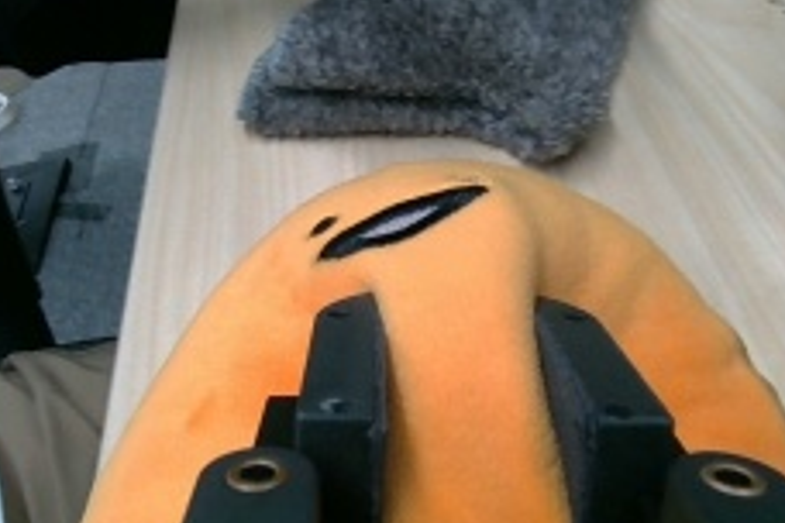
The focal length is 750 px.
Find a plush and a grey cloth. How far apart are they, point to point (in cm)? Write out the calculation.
Plush: pixel (452, 239), depth ≈ 11.1 cm
Grey cloth: pixel (463, 46), depth ≈ 26.4 cm
Difference across the image ≈ 8.3 cm
Depth difference = 26.4 - 11.1 = 15.3 cm
Straight-line distance = √(difference across the image² + depth difference²) = √(8.3² + 15.3²) = 17.4 cm
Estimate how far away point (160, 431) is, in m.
0.096
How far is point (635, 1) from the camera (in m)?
0.301
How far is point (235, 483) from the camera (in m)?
0.068
